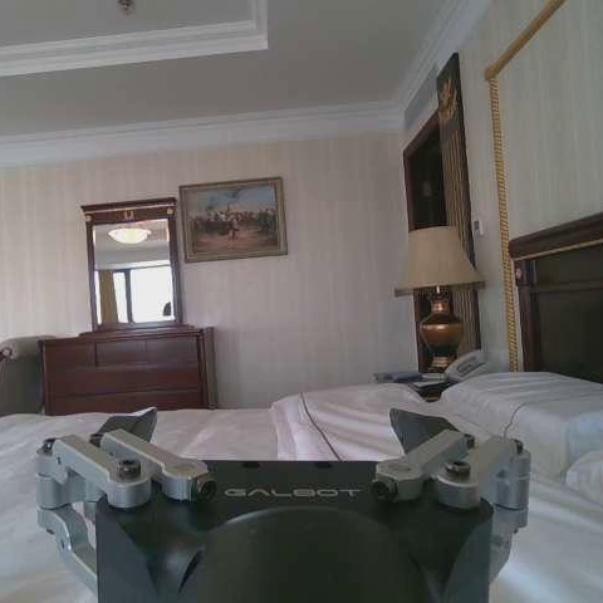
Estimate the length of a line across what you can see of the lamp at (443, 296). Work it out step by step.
Physical size ≈ 57.0 cm
Endpoints: (416, 230), (461, 338)
Size in pixels = √((461 − 416)² + (338 − 230)²) = 117 px
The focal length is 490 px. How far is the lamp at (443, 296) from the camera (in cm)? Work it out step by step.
Depth = focal length × physical size / size in pixels = 490 × 57.0 / 117 = 238.7 cm
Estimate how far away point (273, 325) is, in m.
3.745
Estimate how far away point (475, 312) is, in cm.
254.0
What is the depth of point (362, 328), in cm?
371.1
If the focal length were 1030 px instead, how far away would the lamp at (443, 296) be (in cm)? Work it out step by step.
Depth = focal length × physical size / size in pixels = 1030 × 57.0 / 117 = 501.8 cm
